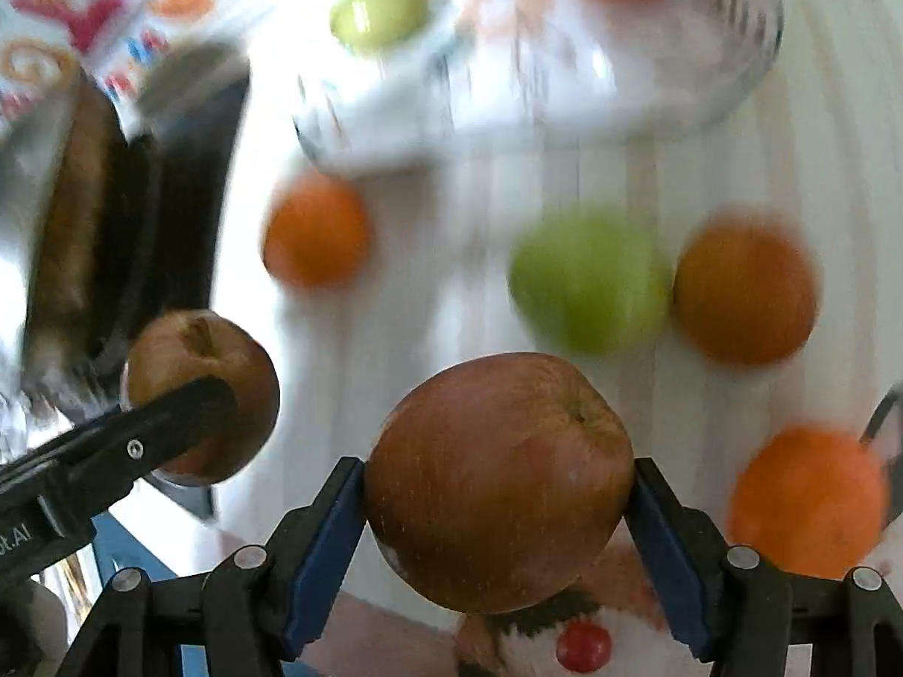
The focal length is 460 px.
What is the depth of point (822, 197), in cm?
15.8
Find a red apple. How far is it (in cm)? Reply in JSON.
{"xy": [499, 477], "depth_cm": 9.1}
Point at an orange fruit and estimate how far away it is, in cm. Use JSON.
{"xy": [317, 231], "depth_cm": 21.4}
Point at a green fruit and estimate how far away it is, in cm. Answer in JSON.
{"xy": [591, 278], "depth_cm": 15.4}
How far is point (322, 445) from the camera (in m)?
0.263
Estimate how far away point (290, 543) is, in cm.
7.5
